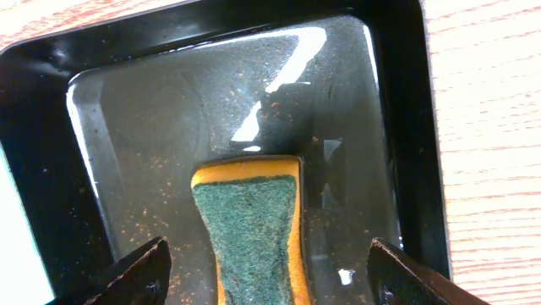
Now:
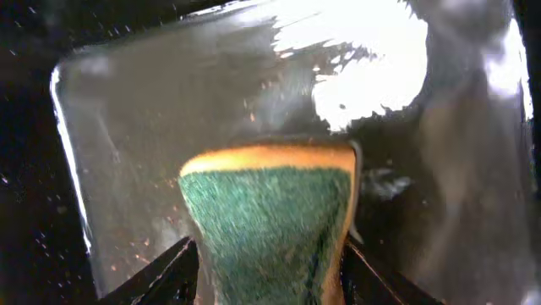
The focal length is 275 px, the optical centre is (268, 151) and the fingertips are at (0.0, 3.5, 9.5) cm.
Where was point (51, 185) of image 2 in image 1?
[73, 173]
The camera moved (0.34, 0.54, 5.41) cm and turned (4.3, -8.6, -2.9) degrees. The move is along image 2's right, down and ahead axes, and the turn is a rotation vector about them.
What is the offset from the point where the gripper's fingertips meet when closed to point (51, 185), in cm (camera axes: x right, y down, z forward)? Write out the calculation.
Match in image 1: (73, 173)
Lens distortion: small
Corrected for the turn = (73, 173) rotated by (-4.3, 8.6, 2.9) degrees = (127, 183)
Disparity in x = 127 - 51 = 76 px
Pixels from centre = 127 - 268 = -141 px
Depth = (focal length · move right - pixels from centre · move ahead) / disparity = (275 · 0.34 - (-141) · 5.41) / 76 = (93.5 - (-762.81)) / 76 = 856.31 / 76 = 11.3 cm
Right of the camera = (x - centre x) · depth / focal length = (51 - 268) · 11.3 / 275 = -8.9 cm
Down from the camera = (y - centre y) · depth / focal length = (185 - 151) · 11.3 / 275 = 1.4 cm
From the fingertips = (right, down, depth) - fingertips = (-8.9, 1.4, 11.3) - (0.0, 3.5, 9.5) = (-8.9, -2.1, 1.8) cm
Between the fingers? no
